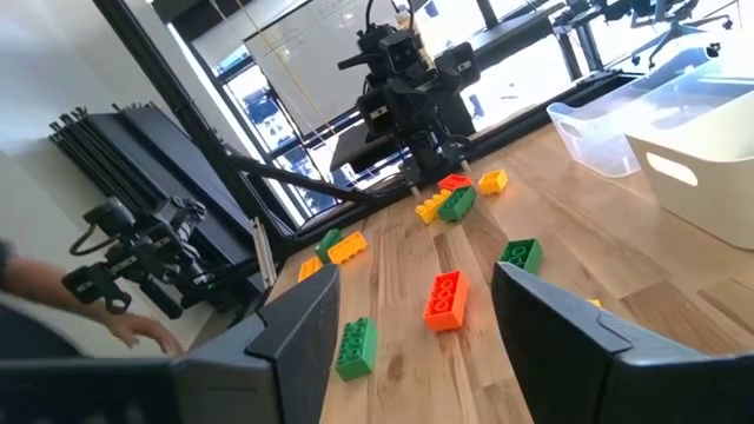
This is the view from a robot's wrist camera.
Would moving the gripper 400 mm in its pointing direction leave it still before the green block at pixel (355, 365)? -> no
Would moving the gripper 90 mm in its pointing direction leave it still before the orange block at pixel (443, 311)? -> yes
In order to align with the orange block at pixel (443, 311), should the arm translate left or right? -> right
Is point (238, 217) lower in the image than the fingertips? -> no
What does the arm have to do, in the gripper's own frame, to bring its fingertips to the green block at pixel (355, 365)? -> 40 mm to the left / 214 mm down / 200 mm forward
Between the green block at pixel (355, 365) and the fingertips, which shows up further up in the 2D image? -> the fingertips
